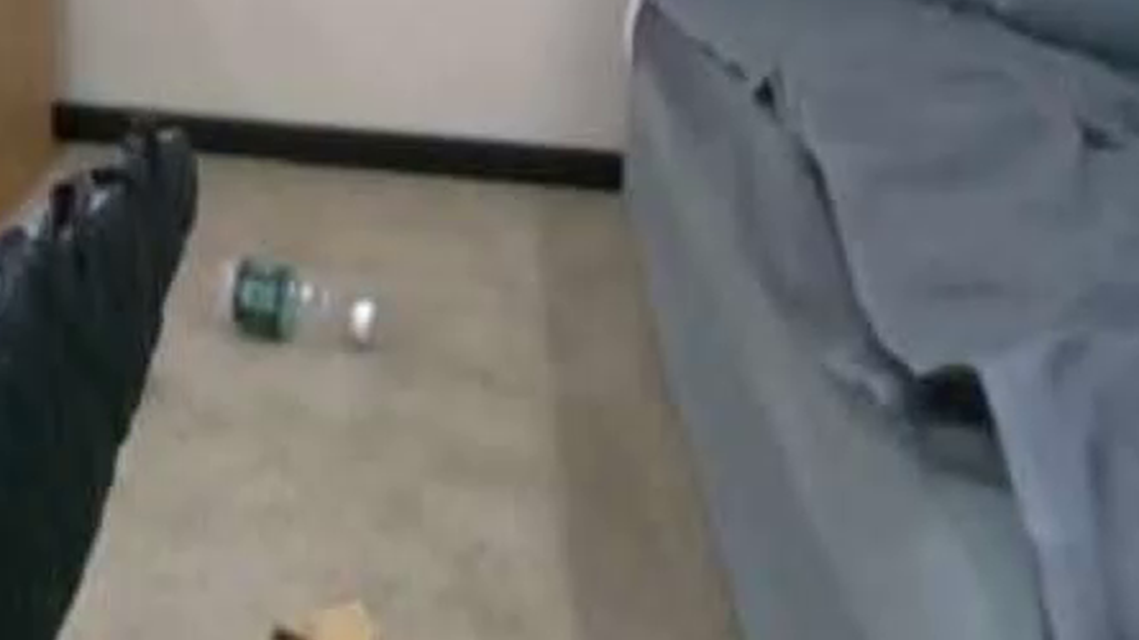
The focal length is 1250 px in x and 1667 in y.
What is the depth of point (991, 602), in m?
0.47
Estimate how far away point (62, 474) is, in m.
0.08
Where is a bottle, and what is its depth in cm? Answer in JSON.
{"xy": [272, 303], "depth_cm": 133.7}
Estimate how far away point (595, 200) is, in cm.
188.7
